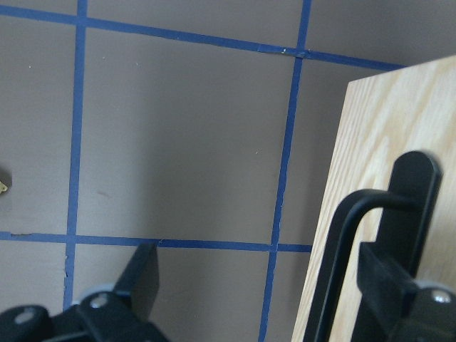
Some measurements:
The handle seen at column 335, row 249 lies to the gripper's right.
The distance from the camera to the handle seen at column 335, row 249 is 6 inches.
